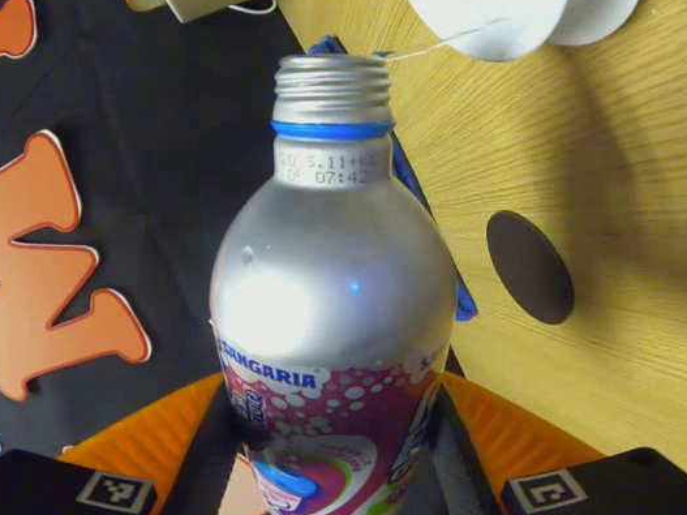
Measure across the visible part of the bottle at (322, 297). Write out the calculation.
Actual size ≈ 6.0 cm
Edge pixels: (210, 297), (455, 297)
Size in pixels = 455 - 210 = 245 px
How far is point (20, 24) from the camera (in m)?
0.422
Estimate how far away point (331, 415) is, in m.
0.090
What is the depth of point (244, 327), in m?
0.091
